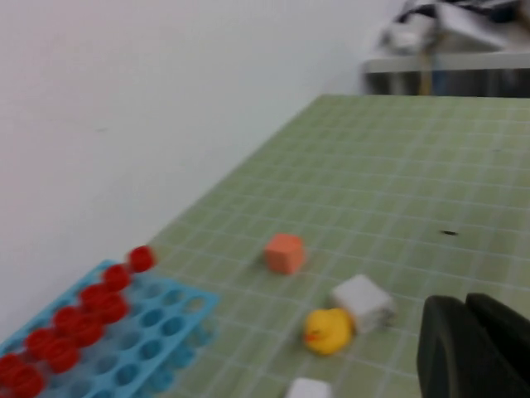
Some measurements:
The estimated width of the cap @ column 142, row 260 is 29 mm.
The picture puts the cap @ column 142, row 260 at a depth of 545 mm.
